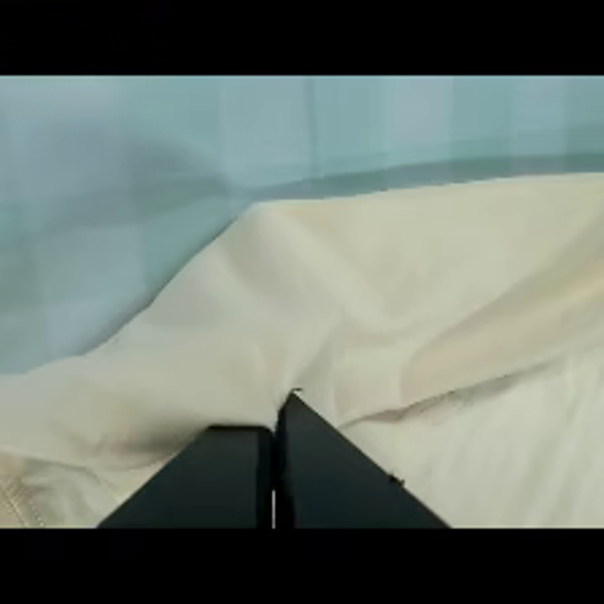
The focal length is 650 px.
Q1. What depth does the camera see point column 168, row 257 at?
A1. 26.2 cm

Q2. distance camera point column 82, row 314
A2. 25.1 cm

Q3. What is the depth value of point column 343, row 173?
A3. 29.0 cm

Q4. Would point column 400, row 184 be more than 69 cm from the camera in this shot?
A4. No

